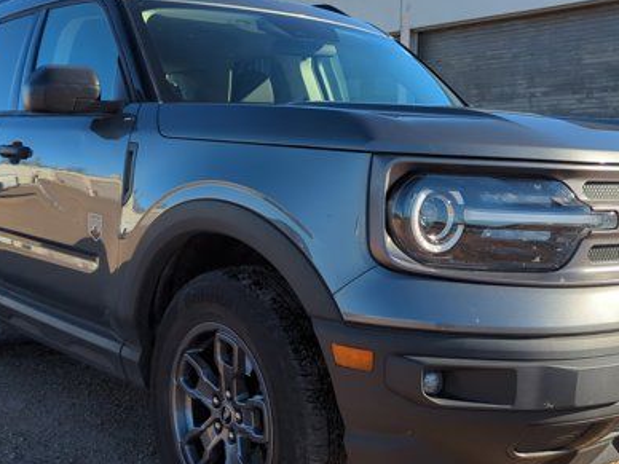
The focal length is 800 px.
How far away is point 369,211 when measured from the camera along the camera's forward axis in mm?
1982

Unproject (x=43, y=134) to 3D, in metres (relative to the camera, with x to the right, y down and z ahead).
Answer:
(-1.12, -0.41, 3.43)

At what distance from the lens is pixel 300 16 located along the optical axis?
3.79 m

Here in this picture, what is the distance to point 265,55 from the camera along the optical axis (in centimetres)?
343

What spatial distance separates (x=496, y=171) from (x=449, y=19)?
1124 cm

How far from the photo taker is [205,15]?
3.43 meters

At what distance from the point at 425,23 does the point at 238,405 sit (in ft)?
37.5

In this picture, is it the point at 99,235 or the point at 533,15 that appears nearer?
the point at 99,235

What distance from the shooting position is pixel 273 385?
2.20 meters

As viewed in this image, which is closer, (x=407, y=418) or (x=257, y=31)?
(x=407, y=418)

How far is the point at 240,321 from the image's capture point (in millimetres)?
2306

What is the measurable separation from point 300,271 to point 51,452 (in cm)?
182

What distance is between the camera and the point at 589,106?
11.1m

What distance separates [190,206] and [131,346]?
696 millimetres

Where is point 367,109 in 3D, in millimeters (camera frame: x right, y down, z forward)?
(170, -358, 2340)

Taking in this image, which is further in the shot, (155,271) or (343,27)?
(343,27)

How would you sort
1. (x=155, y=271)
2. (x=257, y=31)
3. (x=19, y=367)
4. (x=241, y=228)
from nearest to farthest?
(x=241, y=228) → (x=155, y=271) → (x=257, y=31) → (x=19, y=367)

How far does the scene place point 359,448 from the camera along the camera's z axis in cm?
201

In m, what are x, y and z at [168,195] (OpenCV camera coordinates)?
(-0.46, -0.12, 2.64)

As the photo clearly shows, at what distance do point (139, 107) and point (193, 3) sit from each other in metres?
0.76

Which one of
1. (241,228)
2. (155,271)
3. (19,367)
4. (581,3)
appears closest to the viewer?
(241,228)

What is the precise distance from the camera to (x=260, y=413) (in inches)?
95.4

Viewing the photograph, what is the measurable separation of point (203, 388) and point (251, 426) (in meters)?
0.25
